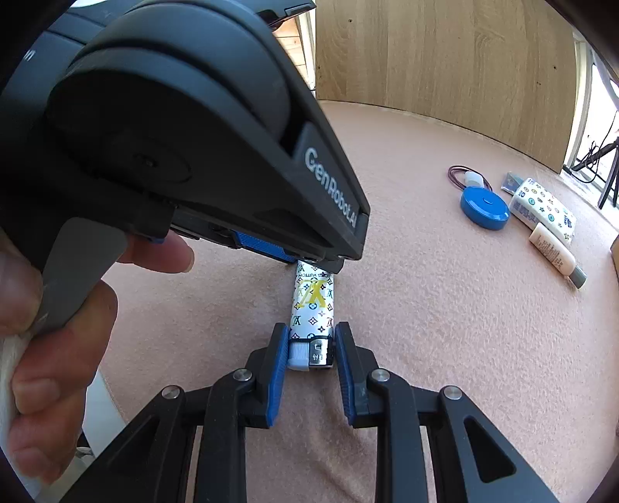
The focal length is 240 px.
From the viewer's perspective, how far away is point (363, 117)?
0.37 m

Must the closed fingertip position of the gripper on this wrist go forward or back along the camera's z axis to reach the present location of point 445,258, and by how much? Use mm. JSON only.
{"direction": "forward", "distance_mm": 35}

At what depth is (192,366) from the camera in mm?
137

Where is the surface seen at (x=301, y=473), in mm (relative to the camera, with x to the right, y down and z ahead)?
(-5, 109, 93)

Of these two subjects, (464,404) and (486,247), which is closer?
(464,404)

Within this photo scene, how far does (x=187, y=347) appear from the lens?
14.7cm

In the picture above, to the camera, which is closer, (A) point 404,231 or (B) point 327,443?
(B) point 327,443

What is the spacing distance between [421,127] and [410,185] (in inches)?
8.24

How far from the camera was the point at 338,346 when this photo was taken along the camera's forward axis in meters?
0.10

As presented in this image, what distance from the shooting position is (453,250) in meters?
0.17

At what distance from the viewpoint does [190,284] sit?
0.18 metres

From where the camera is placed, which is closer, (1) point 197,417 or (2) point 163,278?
(1) point 197,417

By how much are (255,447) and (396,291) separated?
5.21 inches

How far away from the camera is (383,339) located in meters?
0.14

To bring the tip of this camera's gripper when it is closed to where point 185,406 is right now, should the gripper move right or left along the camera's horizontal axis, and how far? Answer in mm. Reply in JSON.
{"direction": "left", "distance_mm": 43}

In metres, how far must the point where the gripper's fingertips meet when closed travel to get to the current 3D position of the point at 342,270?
0.06

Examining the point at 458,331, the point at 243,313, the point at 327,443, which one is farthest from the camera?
the point at 243,313

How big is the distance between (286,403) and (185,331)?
9.2 cm

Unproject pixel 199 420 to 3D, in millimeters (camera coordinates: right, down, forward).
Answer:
(-38, 51, 62)

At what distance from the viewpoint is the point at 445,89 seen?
0.30 metres

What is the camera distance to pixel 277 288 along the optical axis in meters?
0.17

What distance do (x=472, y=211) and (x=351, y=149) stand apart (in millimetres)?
180

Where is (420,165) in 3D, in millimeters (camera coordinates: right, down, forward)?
(132, -124, 249)

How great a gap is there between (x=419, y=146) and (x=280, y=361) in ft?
1.08

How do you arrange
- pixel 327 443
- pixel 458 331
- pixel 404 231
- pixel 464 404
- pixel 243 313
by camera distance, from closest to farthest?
pixel 464 404, pixel 327 443, pixel 458 331, pixel 243 313, pixel 404 231

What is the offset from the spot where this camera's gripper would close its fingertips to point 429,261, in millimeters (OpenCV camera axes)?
(88, -41, 36)

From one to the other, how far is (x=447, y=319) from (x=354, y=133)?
1.004 ft
